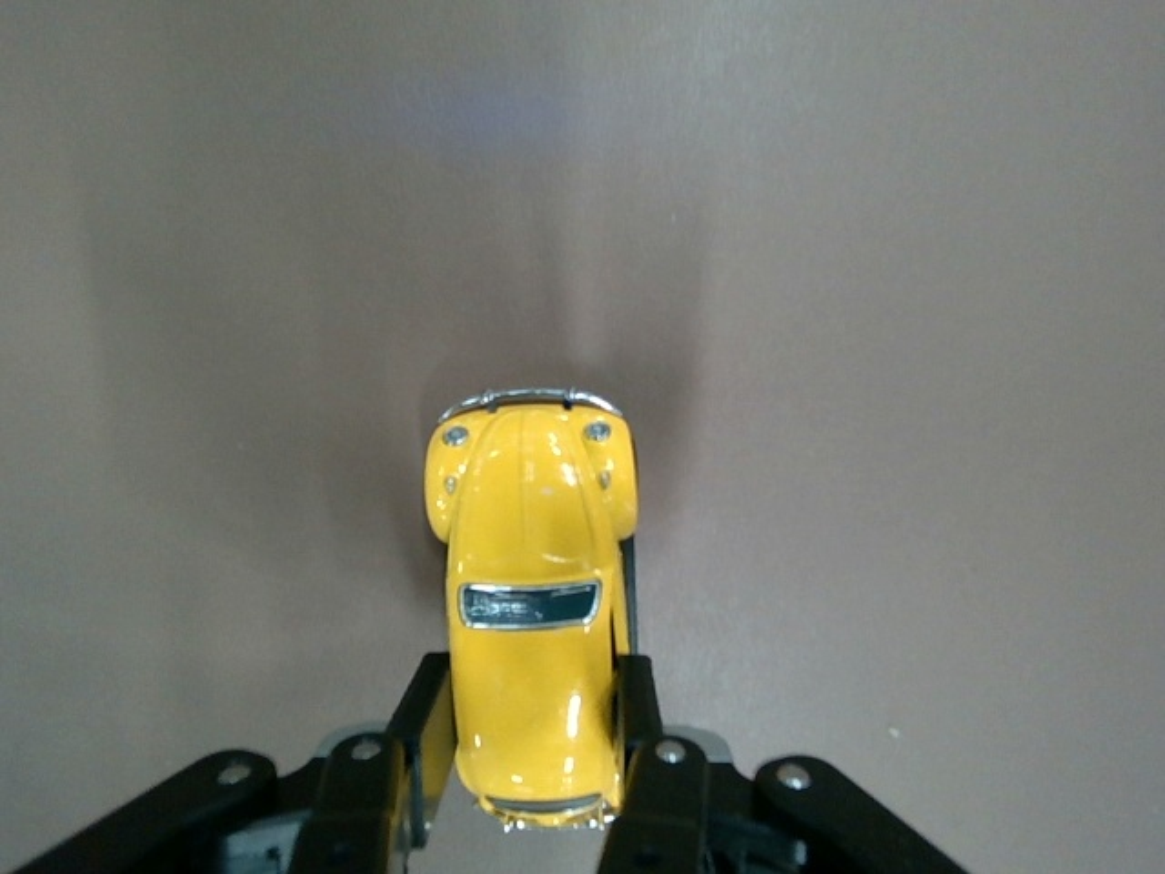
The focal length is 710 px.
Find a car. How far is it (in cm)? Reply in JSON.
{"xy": [532, 481], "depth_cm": 13.8}
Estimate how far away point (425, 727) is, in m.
0.128
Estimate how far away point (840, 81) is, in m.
0.151
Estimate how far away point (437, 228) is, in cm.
15.4
